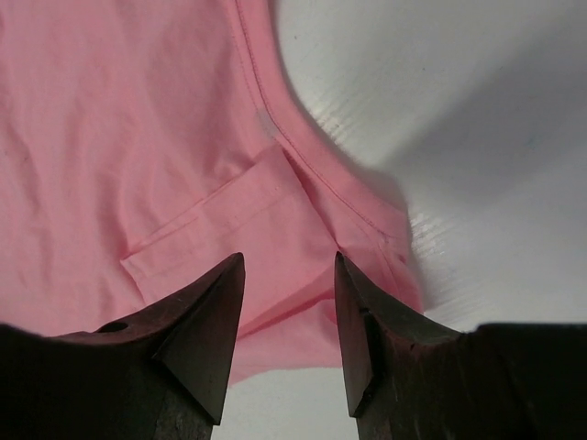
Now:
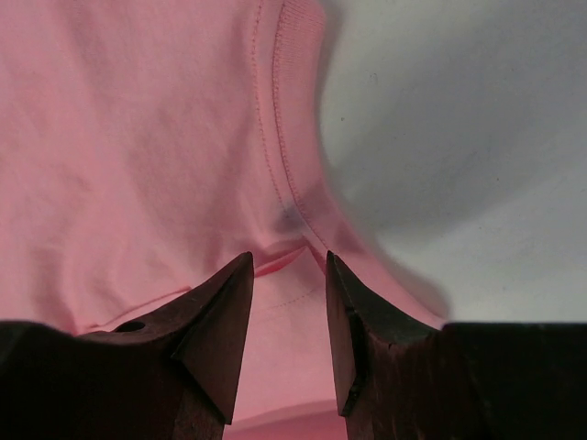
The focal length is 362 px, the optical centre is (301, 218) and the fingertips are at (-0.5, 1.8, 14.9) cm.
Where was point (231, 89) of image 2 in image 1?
[211, 19]
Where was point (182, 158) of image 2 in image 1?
[182, 76]
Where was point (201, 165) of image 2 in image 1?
[196, 81]
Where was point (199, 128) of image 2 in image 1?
[192, 52]
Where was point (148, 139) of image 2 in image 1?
[157, 62]
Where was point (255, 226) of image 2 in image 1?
[243, 137]
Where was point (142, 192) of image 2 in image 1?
[157, 105]
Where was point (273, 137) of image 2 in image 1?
[247, 59]
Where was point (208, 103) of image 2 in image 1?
[197, 33]
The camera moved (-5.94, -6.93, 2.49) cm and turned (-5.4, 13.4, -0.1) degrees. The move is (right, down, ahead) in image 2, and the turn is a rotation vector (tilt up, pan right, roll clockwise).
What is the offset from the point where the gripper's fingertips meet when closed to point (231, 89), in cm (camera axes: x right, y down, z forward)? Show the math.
Match in image 1: (211, 19)
Lens distortion: small
Without the rotation = (211, 19) rotated by (5.4, -13.4, 0.1) degrees = (105, -51)
Shift in y = -51 − 89 = -140 px
Pixels from centre = -51 − 218 = -269 px
Depth = (focal length × move down − pixels from centre × move ahead) / shift = (362 × (-6.93) − (-269) × 2.49) / (-140) = (-2508.66 − (-669.81)) / (-140) = -1838.85 / (-140) = 13.1 cm
Right of the camera = (x − centre x) × depth / focal length = (231 − 301) × 13.1 / 362 = -2.5 cm
Down from the camera = (y − centre y) × depth / focal length = (89 − 218) × 13.1 / 362 = -4.7 cm
Offset = (right, down, depth) − fingertips = (-2.5, -4.7, 13.1) − (-0.5, 1.8, 14.9) = (-2.0, -6.5, -1.8) cm
Between the fingers? no
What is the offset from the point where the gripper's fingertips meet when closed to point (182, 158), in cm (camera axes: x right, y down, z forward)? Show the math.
Match in image 1: (182, 76)
Lens distortion: small
Without the rotation = (182, 76) rotated by (5.4, -13.4, 0.1) degrees = (70, 15)
Shift in y = 15 − 158 = -143 px
Pixels from centre = 15 − 218 = -203 px
Depth = (focal length × move down − pixels from centre × move ahead) / shift = (362 × (-6.93) − (-203) × 2.49) / (-143) = (-2508.66 − (-505.47)) / (-143) = -2003.19 / (-143) = 14.0 cm
Right of the camera = (x − centre x) × depth / focal length = (182 − 301) × 14.0 / 362 = -4.6 cm
Down from the camera = (y − centre y) × depth / focal length = (158 − 218) × 14.0 / 362 = -2.3 cm
Offset = (right, down, depth) − fingertips = (-4.6, -2.3, 14.0) − (-0.5, 1.8, 14.9) = (-4.1, -4.1, -0.9) cm
Between the fingers? no
